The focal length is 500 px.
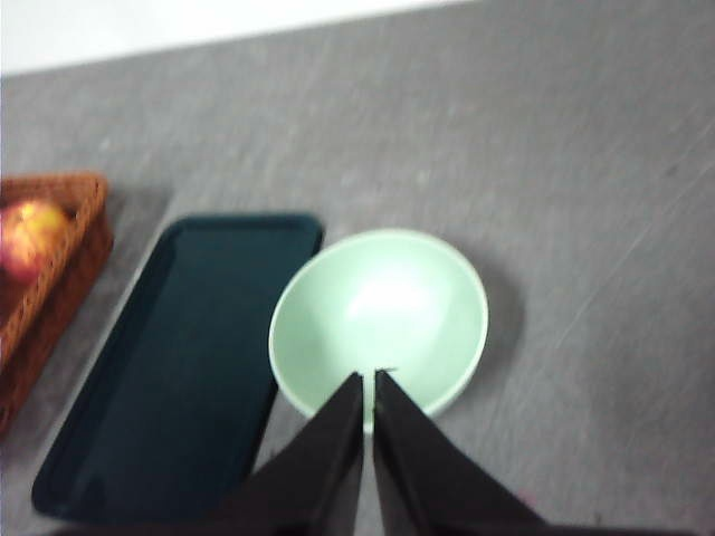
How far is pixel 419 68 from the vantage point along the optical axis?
0.526m

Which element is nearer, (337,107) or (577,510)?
(577,510)

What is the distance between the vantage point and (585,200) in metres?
0.379

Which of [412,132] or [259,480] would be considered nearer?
[259,480]

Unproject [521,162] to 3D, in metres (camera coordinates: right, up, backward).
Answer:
(0.127, 0.086, -0.417)

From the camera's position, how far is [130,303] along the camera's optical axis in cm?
44.0

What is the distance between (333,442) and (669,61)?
1.582 feet

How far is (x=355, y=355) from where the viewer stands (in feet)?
1.194

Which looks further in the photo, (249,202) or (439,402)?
(249,202)

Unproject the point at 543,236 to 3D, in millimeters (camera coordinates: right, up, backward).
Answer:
(130, 22, -373)

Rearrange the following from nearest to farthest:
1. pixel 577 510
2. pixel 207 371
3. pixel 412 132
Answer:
pixel 577 510 → pixel 207 371 → pixel 412 132

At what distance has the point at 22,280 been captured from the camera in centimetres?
44.2

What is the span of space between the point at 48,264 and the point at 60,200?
0.105m

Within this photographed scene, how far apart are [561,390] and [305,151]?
0.324m

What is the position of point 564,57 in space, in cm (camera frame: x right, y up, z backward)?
(18.4, 19.5, -47.4)

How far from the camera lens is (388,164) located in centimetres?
45.8

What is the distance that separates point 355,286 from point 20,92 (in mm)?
705

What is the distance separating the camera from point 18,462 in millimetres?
384

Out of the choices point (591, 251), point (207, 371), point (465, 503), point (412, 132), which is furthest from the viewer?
point (412, 132)

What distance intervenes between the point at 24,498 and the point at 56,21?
650 millimetres

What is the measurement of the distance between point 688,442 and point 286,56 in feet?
1.821

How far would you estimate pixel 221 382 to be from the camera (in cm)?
37.2

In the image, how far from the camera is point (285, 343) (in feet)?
1.076
